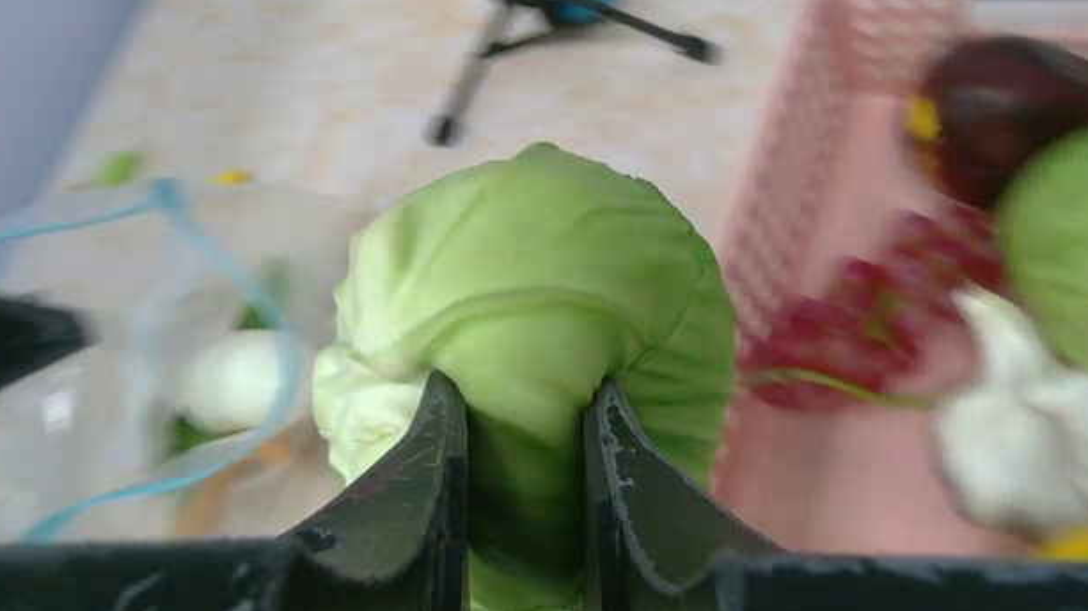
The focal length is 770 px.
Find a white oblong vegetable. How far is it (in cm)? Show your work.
Pixel: (1058, 446)
Endpoints: (970, 519), (1074, 369)
Size in pixels = √((1074 - 970)² + (519 - 369)²) = 183 px
Physical size ≈ 7.1 cm
Distance = focal length · physical size / size in pixels = 770 · 7.1 / 183 = 29.9 cm
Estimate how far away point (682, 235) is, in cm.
15.3
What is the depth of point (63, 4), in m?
0.830
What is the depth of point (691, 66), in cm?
47.6
